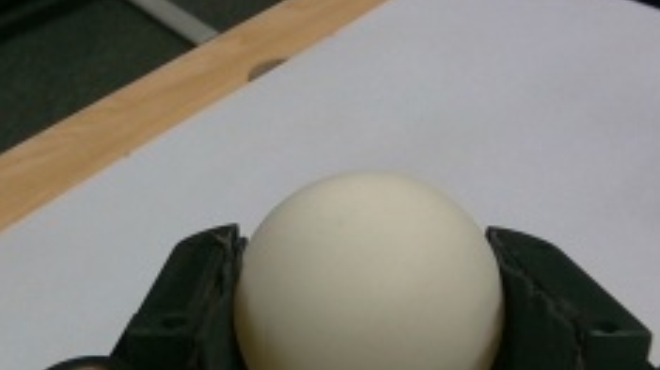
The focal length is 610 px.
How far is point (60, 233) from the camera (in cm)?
37.5
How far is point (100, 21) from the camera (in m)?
1.729
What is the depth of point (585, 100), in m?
0.431
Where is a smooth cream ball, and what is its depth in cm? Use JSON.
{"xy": [368, 297], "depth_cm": 8.1}
